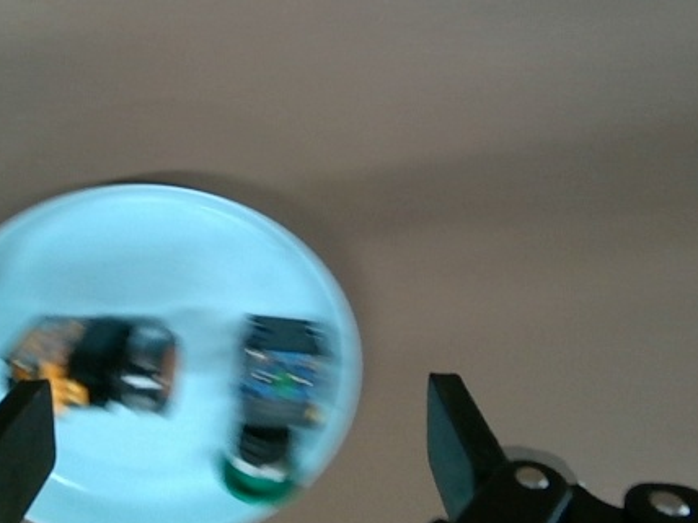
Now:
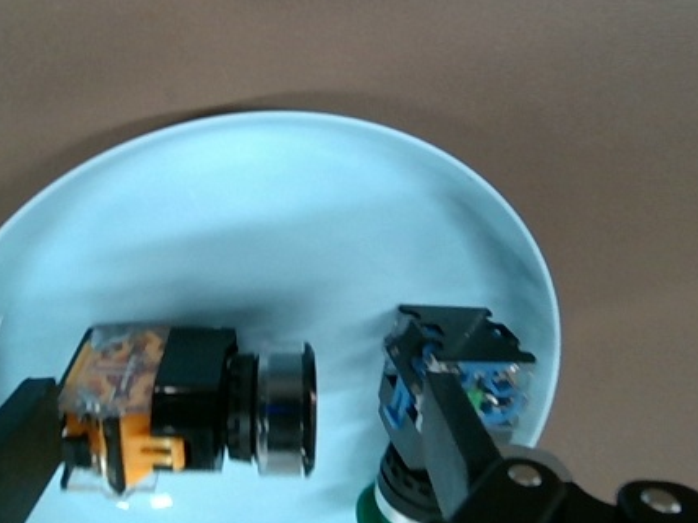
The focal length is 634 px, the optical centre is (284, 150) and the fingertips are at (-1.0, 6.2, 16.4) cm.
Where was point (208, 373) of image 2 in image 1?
[105, 346]
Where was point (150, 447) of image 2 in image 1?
[66, 390]
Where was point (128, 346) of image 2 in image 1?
[58, 328]
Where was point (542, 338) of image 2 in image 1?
[340, 342]
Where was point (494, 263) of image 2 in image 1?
[308, 291]
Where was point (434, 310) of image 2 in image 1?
[270, 319]
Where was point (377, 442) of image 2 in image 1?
[238, 415]
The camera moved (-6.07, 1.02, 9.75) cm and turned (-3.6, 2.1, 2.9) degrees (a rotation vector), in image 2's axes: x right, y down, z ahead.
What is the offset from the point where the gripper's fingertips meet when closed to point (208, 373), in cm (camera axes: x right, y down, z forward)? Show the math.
In image 1: (105, 346)
Lens distortion: small
Corrected for the turn = (105, 346) rotated by (3.6, -2.1, -2.9) degrees = (92, 314)
Shift in x = 92 − 208 = -116 px
Pixels from centre = 92 − 284 = -192 px
Depth = (focal length × move right − pixels from centre × move ahead) / shift = (634 × (-6.07) − (-192) × 9.75) / (-116) = (-3848.38 − (-1872)) / (-116) = -1976.38 / (-116) = 17.0 cm
Right of the camera = (x − centre x) × depth / focal length = (208 − 284) × 17.0 / 634 = -2.0 cm
Down from the camera = (y − centre y) × depth / focal length = (373 − 150) × 17.0 / 634 = 6.0 cm
Offset = (right, down, depth) − fingertips = (-2.0, 6.0, 17.0) − (-1.0, 6.2, 16.4) = (-1.0, -0.2, 0.6) cm
If I closed now, would that point be between the fingertips? maybe
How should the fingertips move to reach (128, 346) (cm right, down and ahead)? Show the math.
In image 1: (58, 328)
Lens distortion: small
Corrected for the turn = (58, 328) rotated by (3.6, -2.1, -2.9) degrees = (44, 299)
Shift in x = 44 − 128 = -84 px
Pixels from centre = 44 − 284 = -240 px
Depth = (focal length × move right − pixels from centre × move ahead) / shift = (634 × (-6.07) − (-240) × 9.75) / (-84) = (-3848.38 − (-2340)) / (-84) = -1508.38 / (-84) = 18.0 cm
Right of the camera = (x − centre x) × depth / focal length = (128 − 284) × 18.0 / 634 = -4.4 cm
Down from the camera = (y − centre y) × depth / focal length = (346 − 150) × 18.0 / 634 = 5.6 cm
Offset = (right, down, depth) − fingertips = (-4.4, 5.6, 18.0) − (-1.0, 6.2, 16.4) = (-3.4, -0.6, 1.6) cm
If I closed now, would that point be between the fingertips? no
